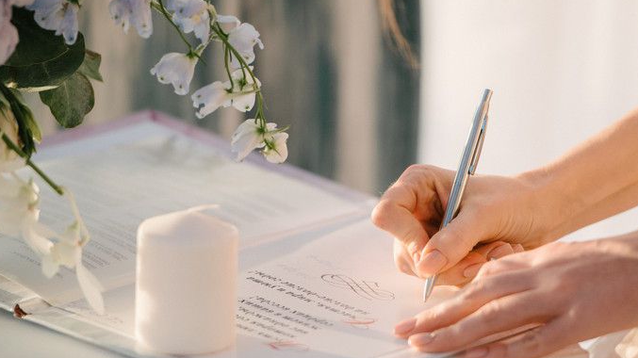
Operator: What would you say the width of the white pillar candle is? Answer in a sentence.
Robot: That'd be about 54 mm.
Operator: How far into the scene is the white pillar candle, counting from the camera? Answer in a sentence.
Robot: I'd say 825 mm.
Operator: What's the distance from my viewpoint to the pen clip @ (481, 130)? Answer in a sentence.
Robot: I'd estimate 973 mm.
